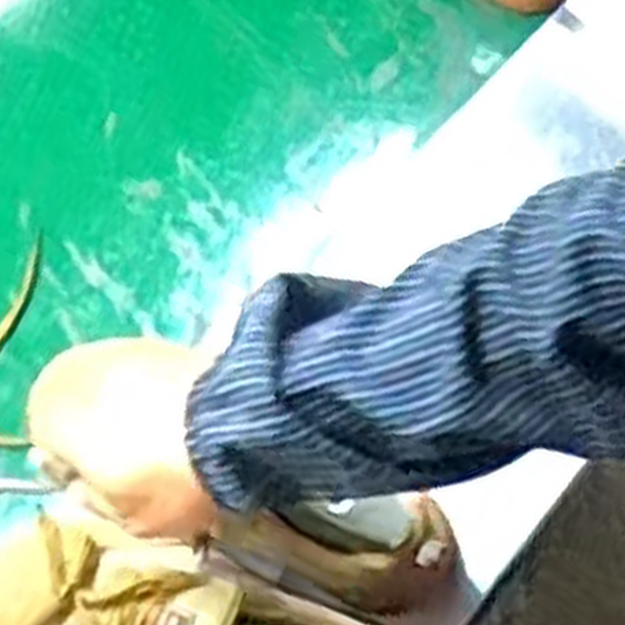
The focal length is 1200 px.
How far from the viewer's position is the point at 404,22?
0.91m

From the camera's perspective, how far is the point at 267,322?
1.761 feet

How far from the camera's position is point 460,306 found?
47.9cm

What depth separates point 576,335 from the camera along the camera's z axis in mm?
449

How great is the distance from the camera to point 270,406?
51.1cm

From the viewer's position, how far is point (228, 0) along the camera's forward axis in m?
0.93

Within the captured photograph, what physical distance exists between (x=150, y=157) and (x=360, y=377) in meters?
0.46

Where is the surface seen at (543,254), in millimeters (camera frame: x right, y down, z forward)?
(89, -22, 453)

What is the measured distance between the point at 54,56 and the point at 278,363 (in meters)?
0.52

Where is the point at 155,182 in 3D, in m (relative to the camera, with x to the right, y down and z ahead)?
(-0.116, -0.098, 0.908)

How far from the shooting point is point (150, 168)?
2.993 feet

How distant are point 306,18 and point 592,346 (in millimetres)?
544

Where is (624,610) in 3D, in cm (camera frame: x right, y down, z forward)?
(32.1, 30.4, 124.5)

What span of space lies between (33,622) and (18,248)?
292mm

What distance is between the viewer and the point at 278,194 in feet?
2.94

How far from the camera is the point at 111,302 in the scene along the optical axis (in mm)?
885
